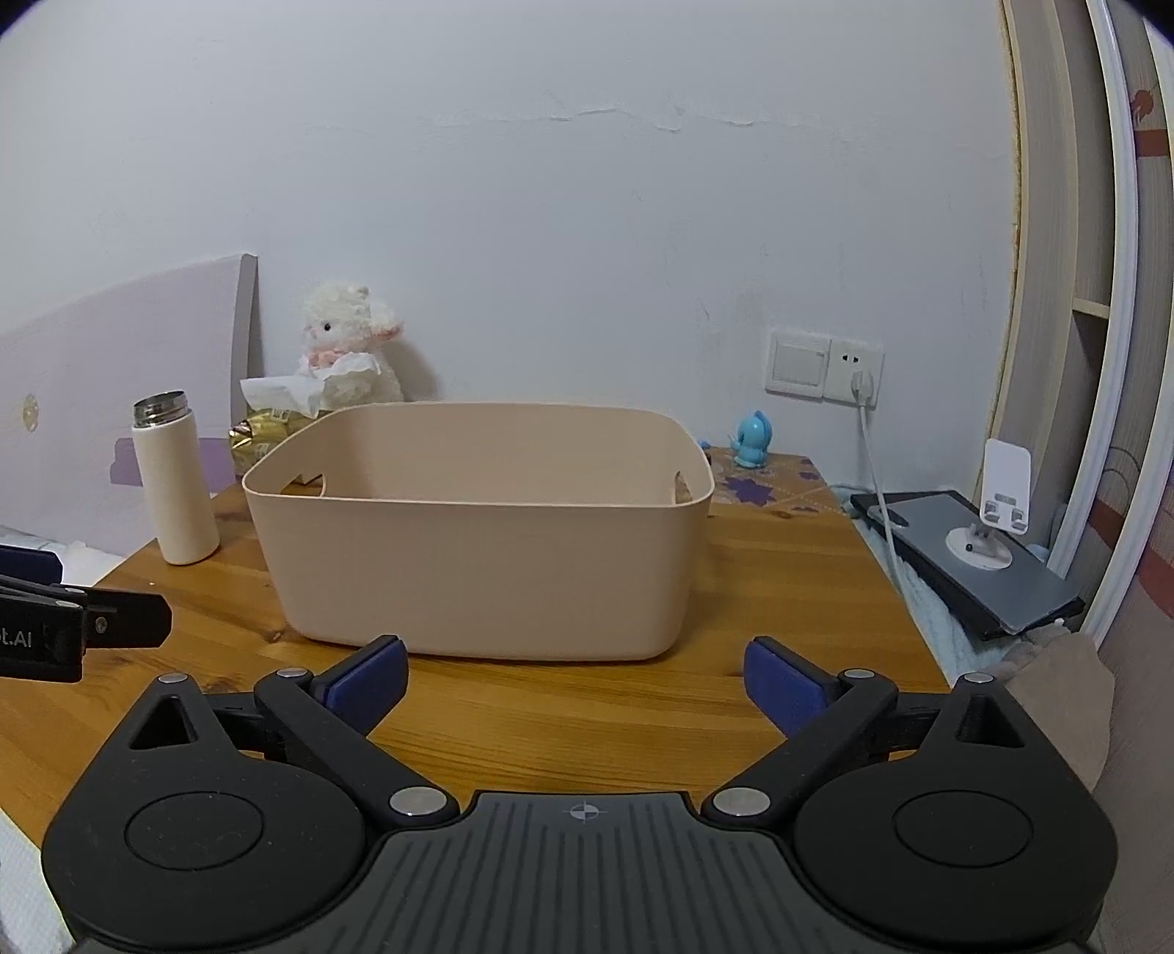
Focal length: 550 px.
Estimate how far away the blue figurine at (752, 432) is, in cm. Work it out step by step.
Actual size ≈ 7.6 cm
Endpoints: (744, 467), (758, 411)
Size in the image = √((758 − 744)² + (467 − 411)²) = 58 px
Depth = focal length × actual size / size in the image = 550 × 7.6 / 58 = 72.1 cm
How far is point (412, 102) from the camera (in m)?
0.596
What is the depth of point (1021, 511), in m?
0.491
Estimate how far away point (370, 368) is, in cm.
66.3
